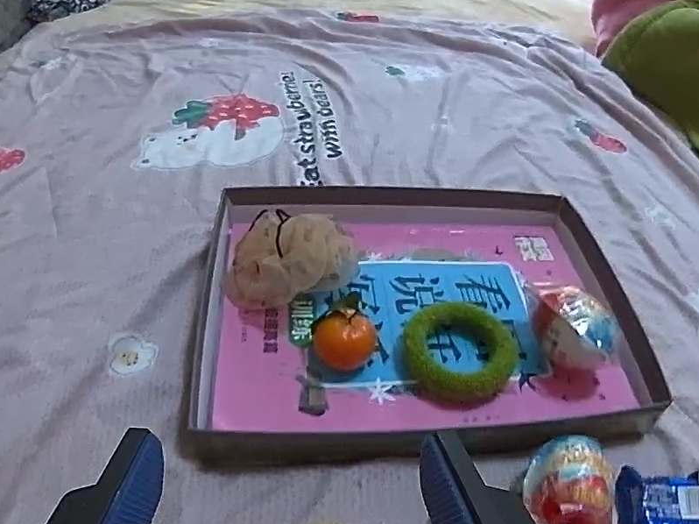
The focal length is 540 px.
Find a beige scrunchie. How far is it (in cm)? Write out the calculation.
Location: (288, 260)
Edges: (225, 278), (344, 231)
Span in the image = sqrt((344 - 225)**2 + (278 - 231)**2) = 128 px
Actual span ~ 9.0 cm
Depth = focal length * actual span / span in the image = 540 * 9.0 / 128 = 38.0 cm
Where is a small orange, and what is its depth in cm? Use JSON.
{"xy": [345, 341], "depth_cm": 32.7}
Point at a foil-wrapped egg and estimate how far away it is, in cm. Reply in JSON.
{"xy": [575, 323], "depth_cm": 30.7}
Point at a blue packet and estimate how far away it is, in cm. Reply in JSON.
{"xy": [662, 514], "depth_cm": 23.4}
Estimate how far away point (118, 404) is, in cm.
31.6
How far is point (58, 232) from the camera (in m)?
0.432
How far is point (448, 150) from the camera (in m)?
0.536
